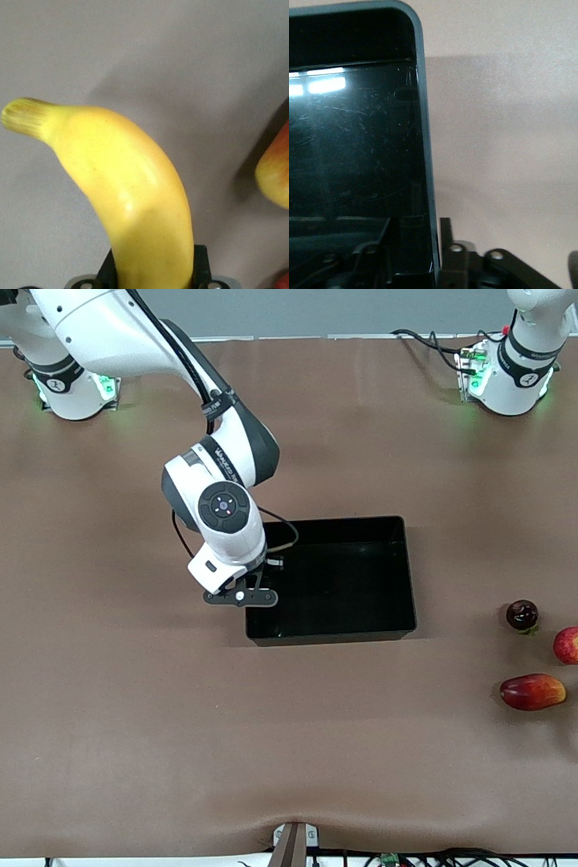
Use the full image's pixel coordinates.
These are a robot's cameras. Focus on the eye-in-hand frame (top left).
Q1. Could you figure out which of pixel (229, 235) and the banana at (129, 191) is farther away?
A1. That would be pixel (229, 235).

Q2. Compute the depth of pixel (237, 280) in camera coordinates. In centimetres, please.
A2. 22.3 cm from the camera.

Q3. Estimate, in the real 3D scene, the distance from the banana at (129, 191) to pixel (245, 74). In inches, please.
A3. I get 5.1 in.

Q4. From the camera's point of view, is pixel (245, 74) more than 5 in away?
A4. Yes

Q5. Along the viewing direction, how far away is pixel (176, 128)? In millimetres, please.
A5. Somewhere near 221 mm.

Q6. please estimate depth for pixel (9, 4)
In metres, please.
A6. I'd estimate 0.237 m.

